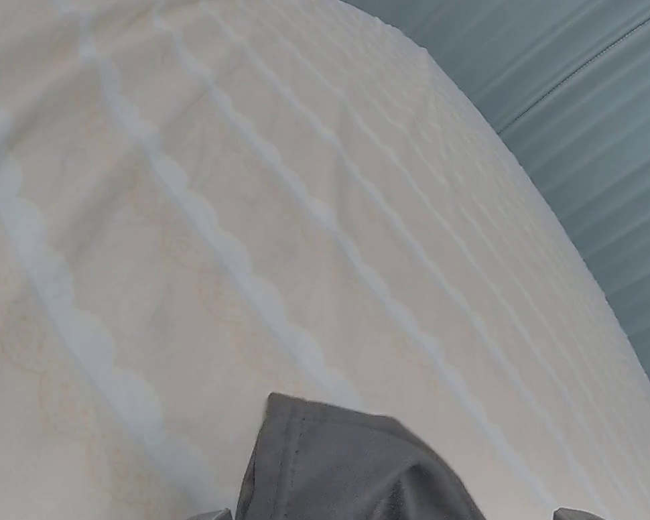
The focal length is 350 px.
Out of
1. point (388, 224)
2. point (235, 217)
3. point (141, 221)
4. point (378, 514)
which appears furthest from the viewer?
point (388, 224)

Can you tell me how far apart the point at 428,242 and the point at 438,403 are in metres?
0.146

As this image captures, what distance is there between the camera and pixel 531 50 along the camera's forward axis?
106.9cm

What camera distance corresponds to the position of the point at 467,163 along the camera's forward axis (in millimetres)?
532

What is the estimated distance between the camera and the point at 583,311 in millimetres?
556

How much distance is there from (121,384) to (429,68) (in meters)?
0.976

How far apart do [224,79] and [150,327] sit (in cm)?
20.6

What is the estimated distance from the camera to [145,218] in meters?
0.155

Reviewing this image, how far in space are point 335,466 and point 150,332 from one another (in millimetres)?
91

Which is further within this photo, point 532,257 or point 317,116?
point 532,257

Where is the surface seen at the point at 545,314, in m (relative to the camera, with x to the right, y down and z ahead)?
(0.280, 0.060, 0.386)

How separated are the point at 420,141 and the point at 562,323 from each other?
1.054ft

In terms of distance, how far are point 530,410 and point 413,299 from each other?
0.152m

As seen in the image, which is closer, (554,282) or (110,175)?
(110,175)

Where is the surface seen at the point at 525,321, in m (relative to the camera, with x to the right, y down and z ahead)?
(0.217, 0.059, 0.334)

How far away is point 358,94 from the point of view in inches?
15.67

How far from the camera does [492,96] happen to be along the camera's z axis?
120.2 cm

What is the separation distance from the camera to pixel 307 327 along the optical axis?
6.67 inches

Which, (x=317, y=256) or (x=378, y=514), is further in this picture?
(x=317, y=256)

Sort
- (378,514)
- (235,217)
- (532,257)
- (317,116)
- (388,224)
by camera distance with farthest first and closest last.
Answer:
(532,257) > (317,116) > (388,224) > (235,217) > (378,514)

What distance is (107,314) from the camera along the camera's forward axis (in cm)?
12.2

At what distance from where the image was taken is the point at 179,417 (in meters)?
0.114

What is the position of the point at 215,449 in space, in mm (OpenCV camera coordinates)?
(-42, 66, 113)
